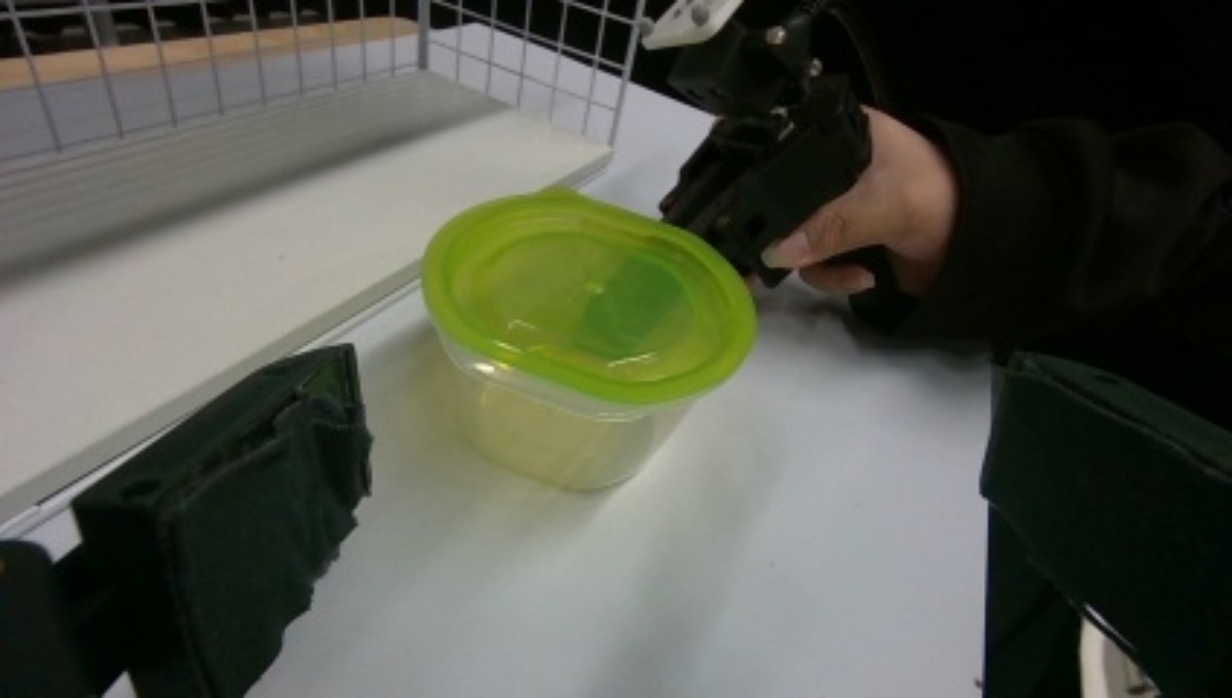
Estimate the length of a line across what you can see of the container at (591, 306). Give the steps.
Physical size ≈ 9.8 cm
Edges: (466, 425), (660, 225)
Size in pixels = √((660 - 466)² + (425 - 225)²) = 279 px
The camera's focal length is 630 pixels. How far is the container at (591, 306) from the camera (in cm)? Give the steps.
Depth = focal length · physical size / size in pixels = 630 · 9.8 / 279 = 22.1 cm
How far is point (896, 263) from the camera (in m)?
0.295
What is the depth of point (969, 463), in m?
0.270
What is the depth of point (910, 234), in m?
0.276
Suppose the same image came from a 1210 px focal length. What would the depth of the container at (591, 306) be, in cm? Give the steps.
Depth = focal length · physical size / size in pixels = 1210 · 9.8 / 279 = 42.5 cm
